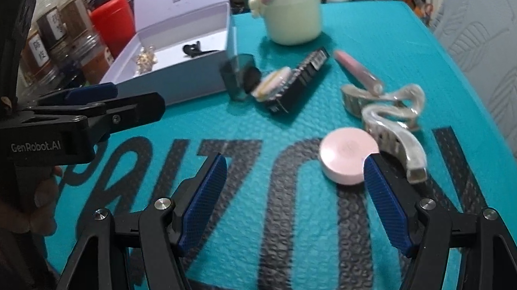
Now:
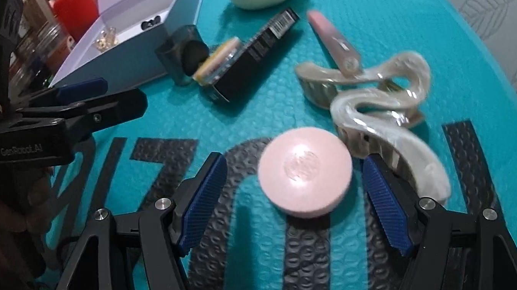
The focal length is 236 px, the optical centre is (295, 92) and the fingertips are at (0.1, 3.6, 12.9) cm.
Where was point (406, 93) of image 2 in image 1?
[409, 109]
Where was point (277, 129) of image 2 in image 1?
[324, 132]
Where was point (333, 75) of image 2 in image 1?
[366, 94]
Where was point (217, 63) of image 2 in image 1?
[275, 85]
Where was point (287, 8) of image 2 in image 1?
[321, 48]
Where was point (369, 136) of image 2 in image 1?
[383, 130]
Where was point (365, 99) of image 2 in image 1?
[383, 109]
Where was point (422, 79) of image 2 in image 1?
[419, 101]
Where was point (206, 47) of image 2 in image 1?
[260, 73]
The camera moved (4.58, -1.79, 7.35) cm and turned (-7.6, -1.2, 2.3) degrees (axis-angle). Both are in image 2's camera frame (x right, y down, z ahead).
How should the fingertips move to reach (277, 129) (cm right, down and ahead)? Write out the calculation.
In image 1: (324, 132)
Lens distortion: small
Without the rotation = (324, 132) rotated by (7.6, 1.2, -2.3) degrees = (330, 99)
Parallax in x = 330 - 277 = 53 px
Pixels from centre = 330 - 295 = 35 px
Depth = (focal length * move right - pixels from centre * move ahead) / parallax = (236 * 4.58 - 35 * 7.35) / 53 = (1080.88 - 257.25) / 53 = 823.63 / 53 = 15.5 cm
Right of the camera = (x - centre x) * depth / focal length = (277 - 295) * 15.5 / 236 = -1.2 cm
Down from the camera = (y - centre y) * depth / focal length = (129 - 92) * 15.5 / 236 = 2.4 cm
From the fingertips = (right, down, depth) - fingertips = (-1.2, 2.4, 15.5) - (0.1, 3.6, 12.9) = (-1.3, -1.2, 2.6) cm
Between the fingers? no
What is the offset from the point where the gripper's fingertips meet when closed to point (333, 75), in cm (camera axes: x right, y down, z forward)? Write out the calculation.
In image 1: (366, 94)
Lens distortion: too large to triangulate
Estimated depth: about 14.6 cm
Right of the camera = (x - centre x) * depth / focal length = (333 - 295) * 14.6 / 236 = 2.4 cm
Down from the camera = (y - centre y) * depth / focal length = (75 - 92) * 14.6 / 236 = -1.1 cm
From the fingertips = (right, down, depth) - fingertips = (2.4, -1.1, 14.6) - (0.1, 3.6, 12.9) = (2.3, -4.7, 1.7) cm
Between the fingers? no
